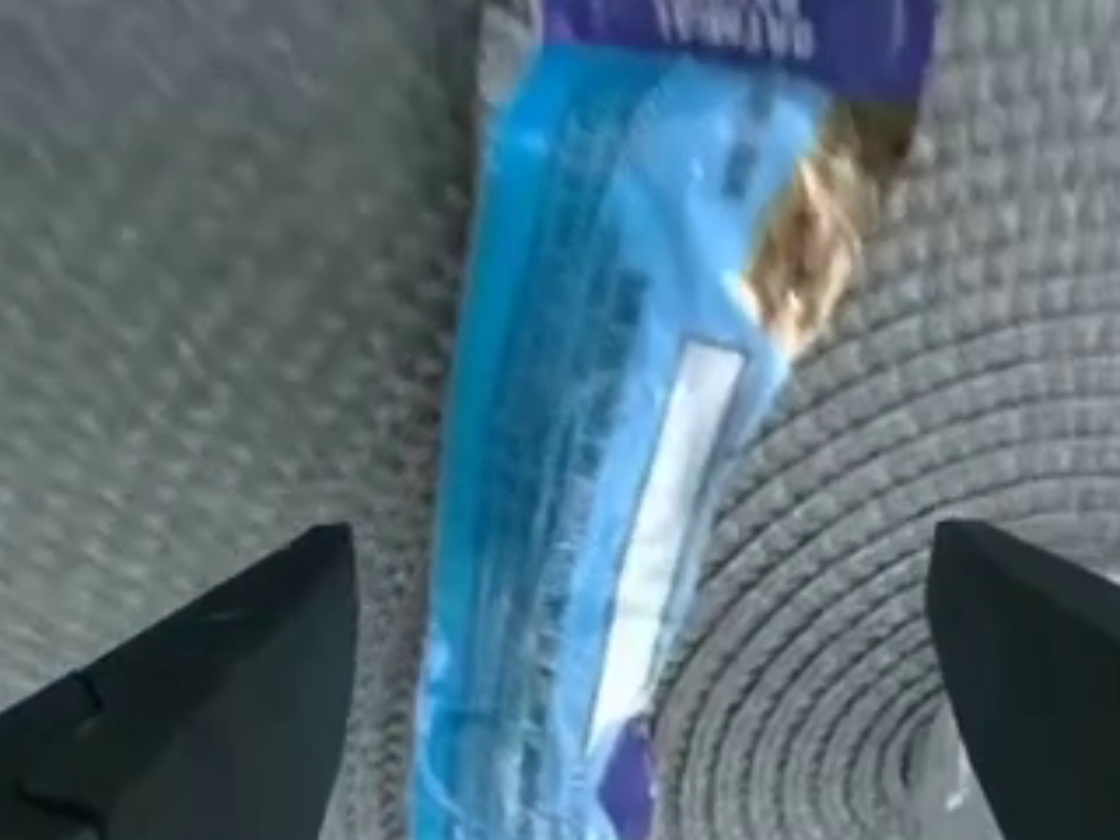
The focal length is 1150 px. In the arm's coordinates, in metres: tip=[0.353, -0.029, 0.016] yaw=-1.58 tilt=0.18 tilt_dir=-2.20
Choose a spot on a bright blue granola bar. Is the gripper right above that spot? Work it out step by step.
Bright blue granola bar: pixel (645, 292)
Going straight down, the gripper lands at: (649, 527)
Gap right in the image ≈ -0.001 m
Gap up in the image ≈ 0.025 m
Image right, in the arm's axes = (cos(yaw), sin(yaw)) = (cos(-1.58), sin(-1.58)) = (-0.009, -1.000)
Image up, in the arm's axes = (-sin(yaw), cos(yaw)) = (1.000, -0.009)
Move = gap right × image right + gap up × image up = -0.001 × (-0.009, -1.000) + 0.025 × (1.000, -0.009) = (0.025, 0.001) m
New position = tip + move = (0.353, -0.029) + (0.025, 0.001) = (0.378, -0.028) m
Distance to move = √(0.025² + 0.001²) = 0.025 m
Lined up (within 0.02 m)? 0.025 ≥ 0.02, so no
